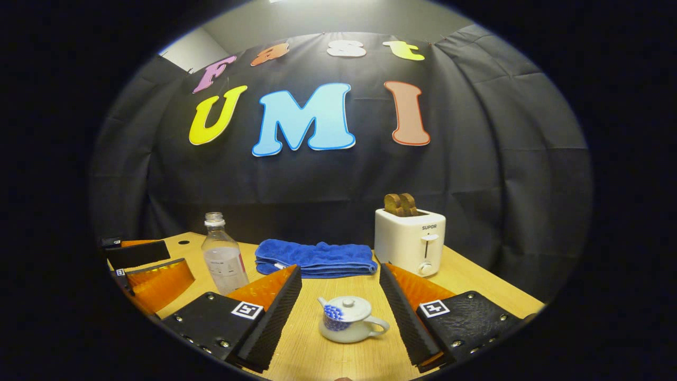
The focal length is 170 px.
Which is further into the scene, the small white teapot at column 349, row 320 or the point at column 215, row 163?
The point at column 215, row 163

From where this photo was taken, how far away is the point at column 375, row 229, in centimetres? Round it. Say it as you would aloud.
Forty-nine centimetres

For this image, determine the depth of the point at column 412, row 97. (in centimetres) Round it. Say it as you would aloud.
Fifty-four centimetres

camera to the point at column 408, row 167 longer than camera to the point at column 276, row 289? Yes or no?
Yes

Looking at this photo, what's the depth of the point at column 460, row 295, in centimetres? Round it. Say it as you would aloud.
Six centimetres

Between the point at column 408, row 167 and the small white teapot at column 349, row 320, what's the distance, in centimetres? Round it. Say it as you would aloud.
Fifty-four centimetres

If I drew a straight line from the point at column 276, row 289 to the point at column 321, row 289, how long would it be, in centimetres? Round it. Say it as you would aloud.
Twenty-six centimetres

